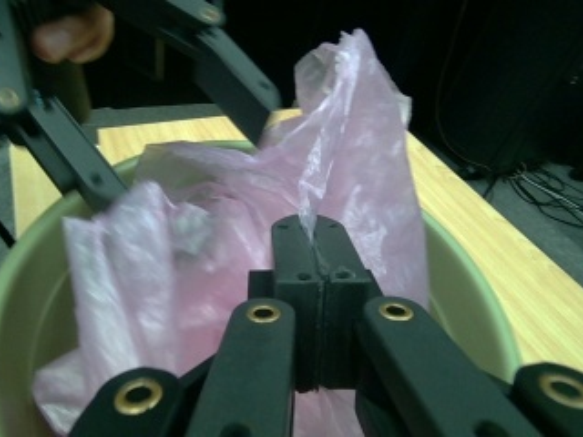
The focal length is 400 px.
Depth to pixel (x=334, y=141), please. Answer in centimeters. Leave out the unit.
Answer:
15.0
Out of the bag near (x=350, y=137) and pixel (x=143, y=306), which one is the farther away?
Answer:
bag near (x=350, y=137)
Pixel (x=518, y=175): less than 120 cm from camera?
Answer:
no
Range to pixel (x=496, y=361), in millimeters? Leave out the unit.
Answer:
171
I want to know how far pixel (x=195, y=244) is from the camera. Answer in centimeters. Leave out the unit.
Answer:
14.0
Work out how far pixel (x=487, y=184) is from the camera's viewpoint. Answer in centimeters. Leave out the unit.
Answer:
181.9
